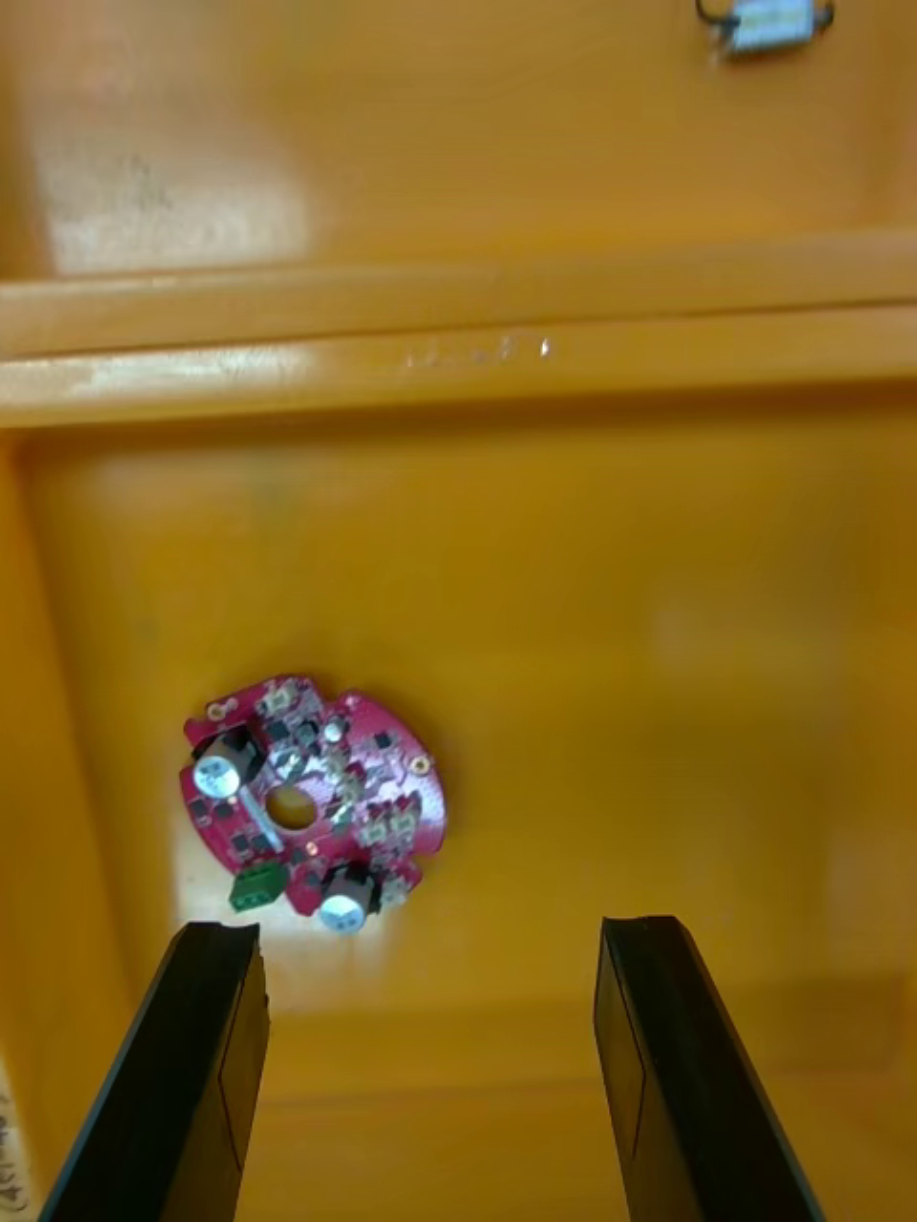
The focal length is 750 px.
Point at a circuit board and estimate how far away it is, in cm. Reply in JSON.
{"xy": [362, 795], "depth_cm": 25.0}
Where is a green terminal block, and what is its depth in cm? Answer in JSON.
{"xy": [258, 884], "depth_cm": 25.5}
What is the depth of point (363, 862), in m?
0.260
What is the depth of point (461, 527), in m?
0.240
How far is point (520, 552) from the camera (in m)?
0.242
